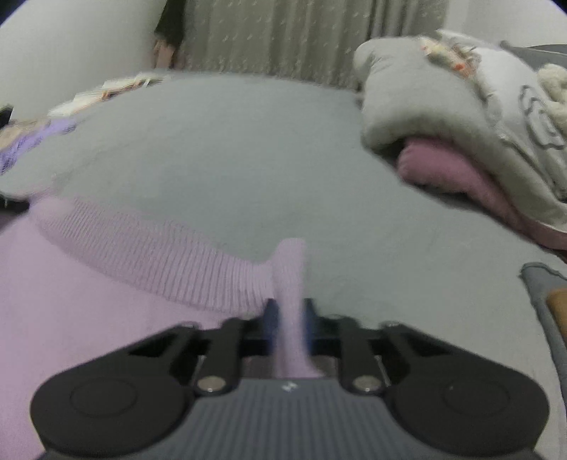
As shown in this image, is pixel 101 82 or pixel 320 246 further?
pixel 101 82

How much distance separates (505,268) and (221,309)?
0.340 metres

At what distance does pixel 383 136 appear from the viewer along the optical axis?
0.439 m

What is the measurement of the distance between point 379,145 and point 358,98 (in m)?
0.719

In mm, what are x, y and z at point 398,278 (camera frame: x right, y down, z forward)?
(100, 31, 228)

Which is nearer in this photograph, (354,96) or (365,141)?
(365,141)

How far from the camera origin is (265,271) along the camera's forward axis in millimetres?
171

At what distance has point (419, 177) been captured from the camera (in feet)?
1.226

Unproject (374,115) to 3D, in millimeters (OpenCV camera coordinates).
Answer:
(162, -247, 444)

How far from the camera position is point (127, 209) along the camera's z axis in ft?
0.845

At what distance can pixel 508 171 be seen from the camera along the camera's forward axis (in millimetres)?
302

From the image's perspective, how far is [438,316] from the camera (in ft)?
0.646

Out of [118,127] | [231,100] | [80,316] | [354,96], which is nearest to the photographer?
[80,316]

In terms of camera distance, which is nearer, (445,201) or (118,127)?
(445,201)

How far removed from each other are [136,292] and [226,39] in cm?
253.6

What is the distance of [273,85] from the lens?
0.949 meters

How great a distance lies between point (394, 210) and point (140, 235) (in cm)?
28.8

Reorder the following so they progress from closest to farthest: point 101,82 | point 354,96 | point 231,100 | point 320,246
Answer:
1. point 320,246
2. point 231,100
3. point 354,96
4. point 101,82

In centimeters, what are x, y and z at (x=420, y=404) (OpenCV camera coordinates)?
(2.9, 3.5, 4.5)

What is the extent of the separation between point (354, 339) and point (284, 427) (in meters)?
0.043

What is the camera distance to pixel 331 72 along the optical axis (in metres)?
1.847

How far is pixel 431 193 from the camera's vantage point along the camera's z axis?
377 millimetres

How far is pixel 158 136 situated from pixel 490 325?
1.888 ft
